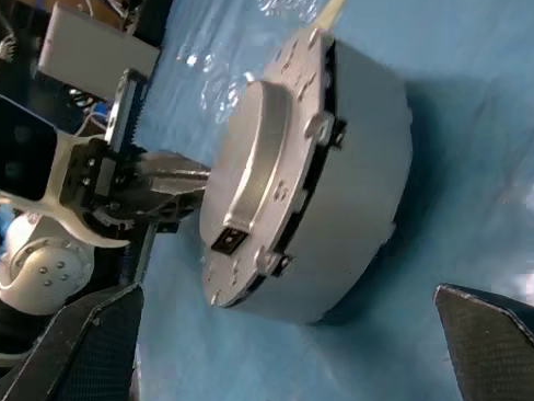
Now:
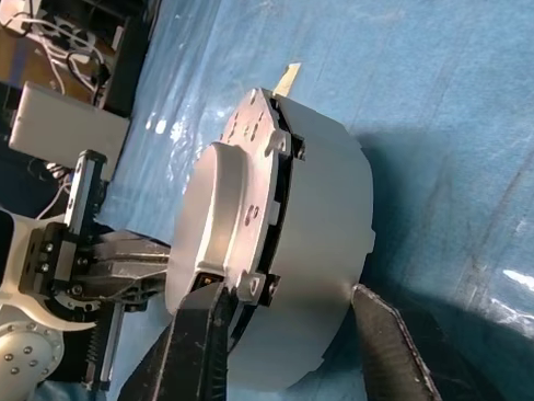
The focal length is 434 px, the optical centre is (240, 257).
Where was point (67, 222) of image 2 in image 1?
[107, 140]
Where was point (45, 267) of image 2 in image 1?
[86, 181]
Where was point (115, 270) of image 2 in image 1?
[155, 185]
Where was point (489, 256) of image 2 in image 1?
[522, 173]
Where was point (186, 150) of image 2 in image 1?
[221, 79]
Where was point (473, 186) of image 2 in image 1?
[516, 110]
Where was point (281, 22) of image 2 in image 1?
out of view
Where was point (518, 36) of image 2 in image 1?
out of view
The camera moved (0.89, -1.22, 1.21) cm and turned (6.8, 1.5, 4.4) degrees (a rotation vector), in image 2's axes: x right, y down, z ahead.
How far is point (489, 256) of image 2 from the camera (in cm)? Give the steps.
Same point in image 1: (522, 173)
Lens distortion: small
Without the rotation = (522, 173) rotated by (-6.8, -1.5, -4.4) degrees = (496, 206)
Disparity in y = 206 - 256 = -50 px
Pixels from centre = 206 - 257 = -51 px
Depth = (focal length * move down - pixels from centre * move ahead) / disparity = (434 * (-1.22) - (-51) * 1.21) / (-50) = (-529.48 - (-61.71)) / (-50) = -467.77 / (-50) = 9.4 cm
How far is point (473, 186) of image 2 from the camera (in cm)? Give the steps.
Same point in image 1: (516, 110)
Lens distortion: small
Without the rotation = (516, 110) rotated by (-6.8, -1.5, -4.4) degrees = (482, 148)
Disparity in y = 148 - 186 = -38 px
Pixels from centre = 148 - 257 = -109 px
Depth = (focal length * move down - pixels from centre * move ahead) / disparity = (434 * (-1.22) - (-109) * 1.21) / (-38) = (-529.48 - (-131.89)) / (-38) = -397.59 / (-38) = 10.5 cm
